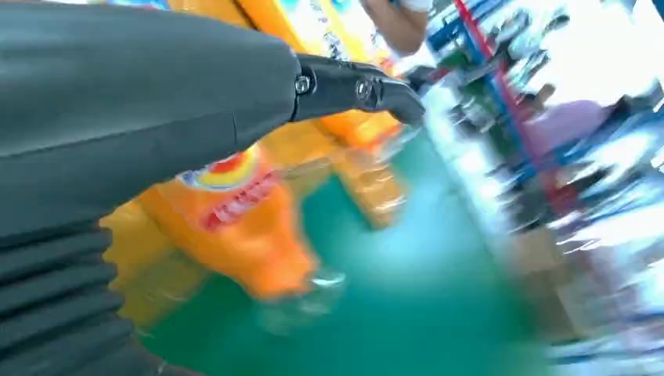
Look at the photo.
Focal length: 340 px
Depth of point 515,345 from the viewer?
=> Approximately 60.7 cm.
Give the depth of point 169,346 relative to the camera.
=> Approximately 19.9 cm.
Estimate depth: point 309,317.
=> Approximately 28.3 cm.
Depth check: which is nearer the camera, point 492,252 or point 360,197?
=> Point 360,197.
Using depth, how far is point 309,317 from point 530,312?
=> Approximately 66.3 cm.
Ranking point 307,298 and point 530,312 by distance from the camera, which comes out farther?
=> Point 530,312.
